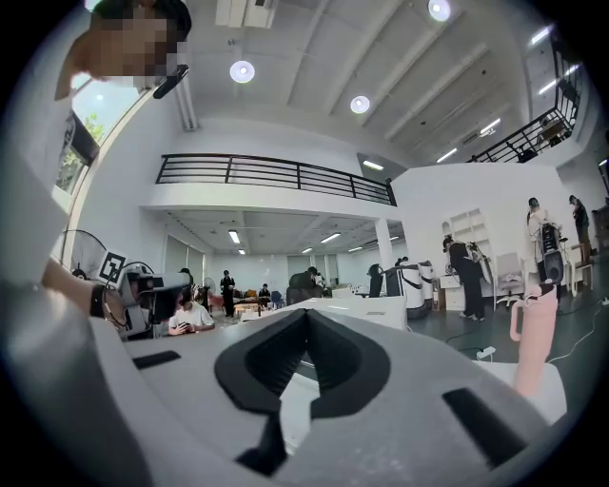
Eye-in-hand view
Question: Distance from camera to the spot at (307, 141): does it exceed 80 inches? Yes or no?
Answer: Yes.

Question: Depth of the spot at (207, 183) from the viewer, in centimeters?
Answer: 225.5 centimeters.

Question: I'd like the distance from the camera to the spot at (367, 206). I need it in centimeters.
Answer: 339.3 centimeters.

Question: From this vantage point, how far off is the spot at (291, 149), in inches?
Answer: 134.9 inches.

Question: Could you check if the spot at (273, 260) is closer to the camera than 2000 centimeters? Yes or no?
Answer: Yes.

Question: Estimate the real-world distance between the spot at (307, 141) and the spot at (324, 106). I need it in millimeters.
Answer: 1698 millimeters.

